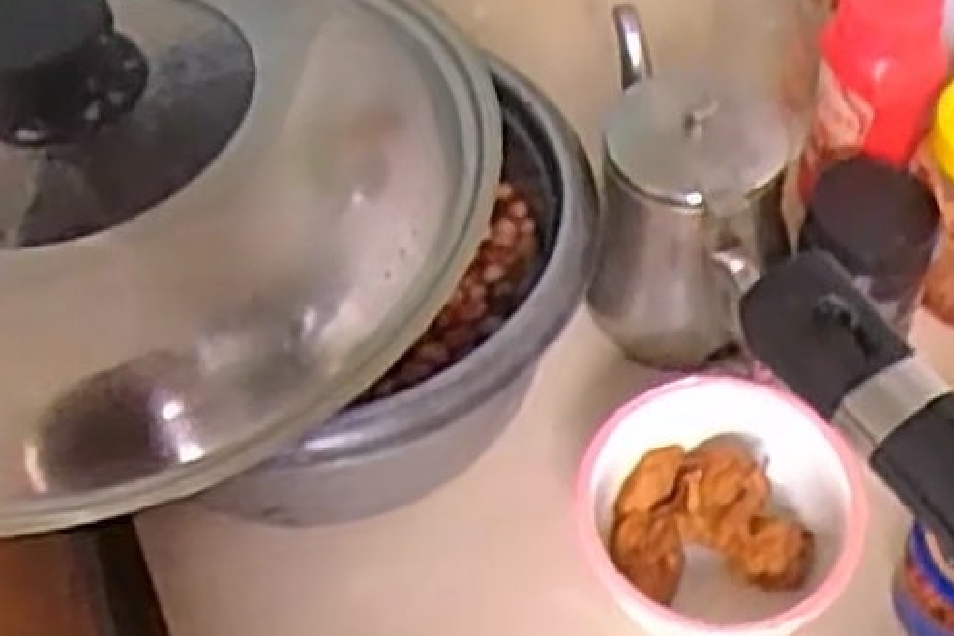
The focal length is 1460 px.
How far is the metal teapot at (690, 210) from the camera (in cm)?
74.5
